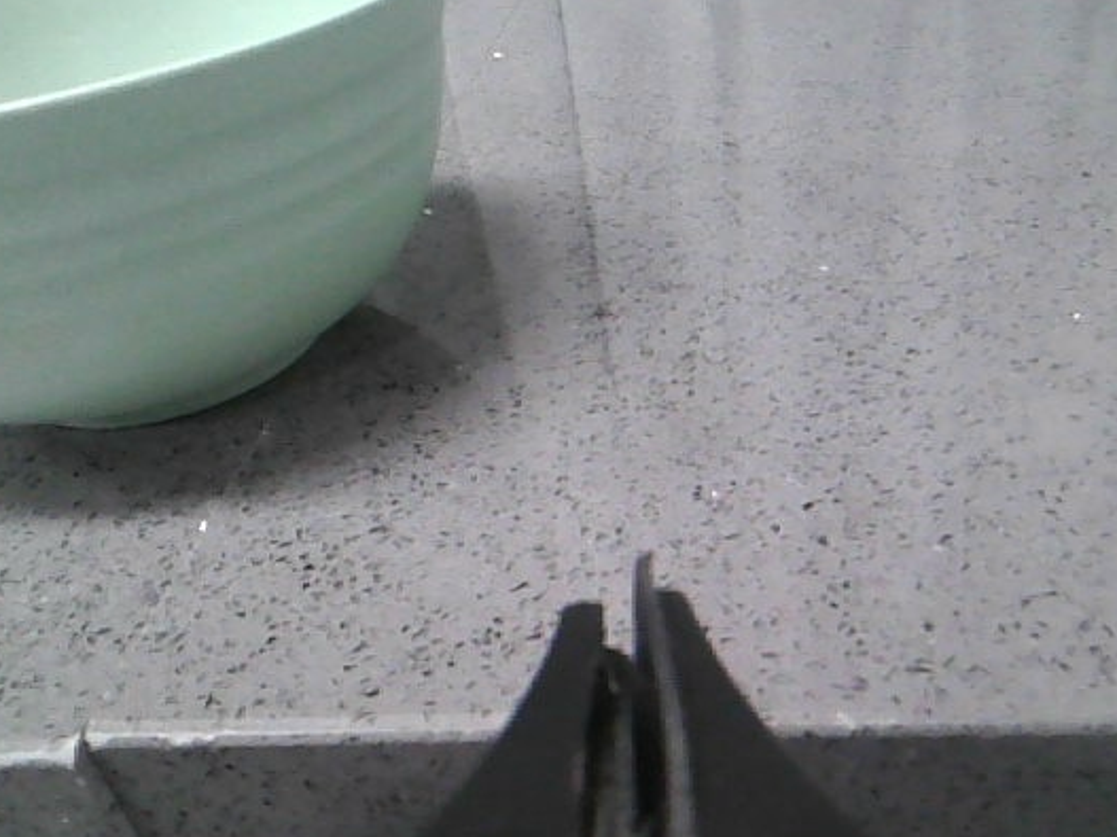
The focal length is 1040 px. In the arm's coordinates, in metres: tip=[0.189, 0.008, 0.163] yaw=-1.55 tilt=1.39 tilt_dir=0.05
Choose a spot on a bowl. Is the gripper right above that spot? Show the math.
Bowl: at (172, 187)
Going straight down, the gripper lands: below the image
Offset right in the image ≈ -0.084 m
Offset up in the image ≈ 0.109 m
Image right, in the arm's axes = (cos(yaw), sin(yaw)) = (cos(-1.55), sin(-1.55)) = (0.021, -1.000)
Image up, in the arm's axes = (-sin(yaw), cos(yaw)) = (1.000, 0.021)
Move = offset right × image right + offset up × image up = -0.084 × (0.021, -1.000) + 0.109 × (1.000, 0.021) = (0.107, 0.086) m
New position = tip + move = (0.189, 0.008) + (0.107, 0.086) = (0.296, 0.094) m
Distance to move = √(0.107² + 0.086²) = 0.137 m
Lined up (within 0.02 m)? 0.137 ≥ 0.02, so no
